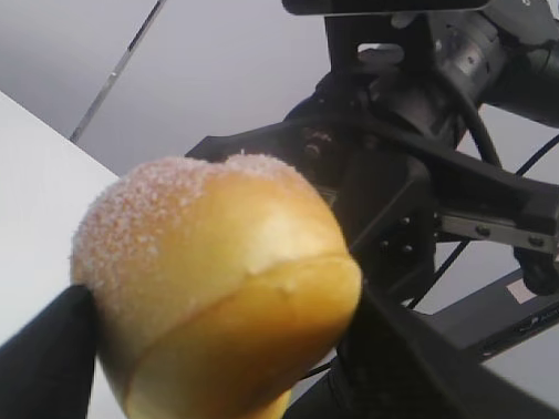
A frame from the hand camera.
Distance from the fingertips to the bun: three centimetres.
